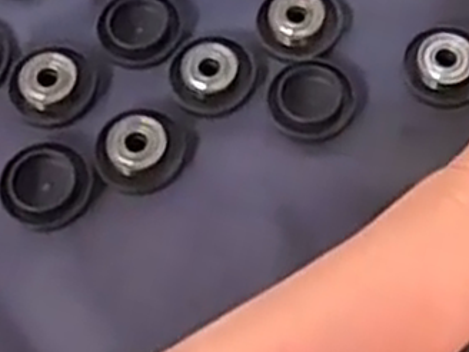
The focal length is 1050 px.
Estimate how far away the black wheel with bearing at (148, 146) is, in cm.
38.8
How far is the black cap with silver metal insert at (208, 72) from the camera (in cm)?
39.9
